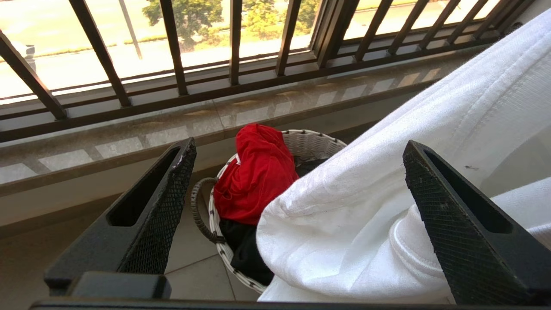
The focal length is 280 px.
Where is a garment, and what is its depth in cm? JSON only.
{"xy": [239, 233], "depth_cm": 55.4}
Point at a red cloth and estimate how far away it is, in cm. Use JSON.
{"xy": [253, 182], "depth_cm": 54.7}
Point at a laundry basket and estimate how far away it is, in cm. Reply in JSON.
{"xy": [311, 144], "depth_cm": 68.8}
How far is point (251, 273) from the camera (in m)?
0.497
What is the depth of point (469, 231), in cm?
7.6
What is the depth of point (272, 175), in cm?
55.2
